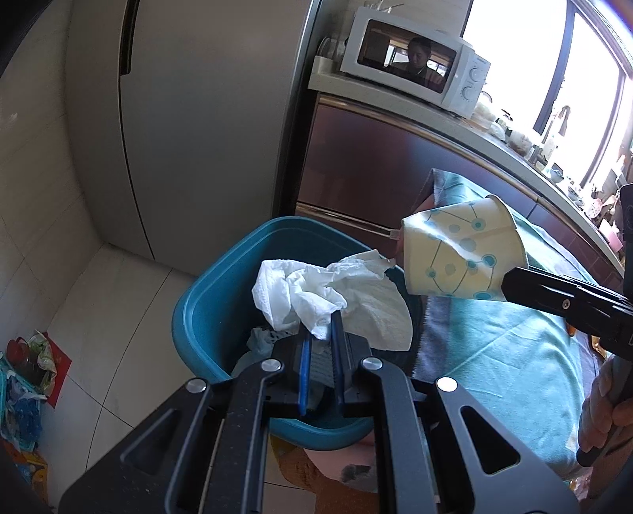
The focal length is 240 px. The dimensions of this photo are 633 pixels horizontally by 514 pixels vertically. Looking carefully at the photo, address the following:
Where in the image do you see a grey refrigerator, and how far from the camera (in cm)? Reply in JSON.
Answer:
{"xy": [198, 119], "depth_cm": 45.9}

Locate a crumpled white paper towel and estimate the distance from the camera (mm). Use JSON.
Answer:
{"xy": [332, 301], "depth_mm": 120}

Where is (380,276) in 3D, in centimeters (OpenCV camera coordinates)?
(3.5, 1.2, 13.6)

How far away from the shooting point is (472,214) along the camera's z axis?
136mm

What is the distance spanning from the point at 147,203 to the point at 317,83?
65.2cm

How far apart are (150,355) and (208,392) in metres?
0.906

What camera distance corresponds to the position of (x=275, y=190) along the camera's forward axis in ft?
1.924

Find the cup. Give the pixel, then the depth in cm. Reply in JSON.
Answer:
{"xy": [459, 257], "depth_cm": 12.1}

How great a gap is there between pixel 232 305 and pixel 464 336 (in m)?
0.229

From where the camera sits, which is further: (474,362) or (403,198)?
(403,198)

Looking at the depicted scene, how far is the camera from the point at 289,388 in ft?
0.233

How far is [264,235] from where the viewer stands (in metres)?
0.256

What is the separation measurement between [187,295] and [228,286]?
0.056 meters

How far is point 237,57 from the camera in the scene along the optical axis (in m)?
0.354

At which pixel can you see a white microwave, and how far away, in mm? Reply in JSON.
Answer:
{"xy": [419, 67], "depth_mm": 520}

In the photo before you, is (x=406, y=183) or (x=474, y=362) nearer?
(x=474, y=362)

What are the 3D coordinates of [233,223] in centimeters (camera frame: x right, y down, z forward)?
(-25.0, -9.2, 67.8)

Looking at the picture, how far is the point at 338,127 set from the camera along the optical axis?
533 mm

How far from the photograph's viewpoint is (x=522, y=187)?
50.9 centimetres

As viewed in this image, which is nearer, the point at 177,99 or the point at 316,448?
the point at 316,448

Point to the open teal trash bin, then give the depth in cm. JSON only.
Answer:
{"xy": [206, 301], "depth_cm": 20.6}

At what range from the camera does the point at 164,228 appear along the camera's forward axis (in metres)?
0.738

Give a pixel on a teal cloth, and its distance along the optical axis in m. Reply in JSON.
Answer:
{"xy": [506, 356], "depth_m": 0.139}
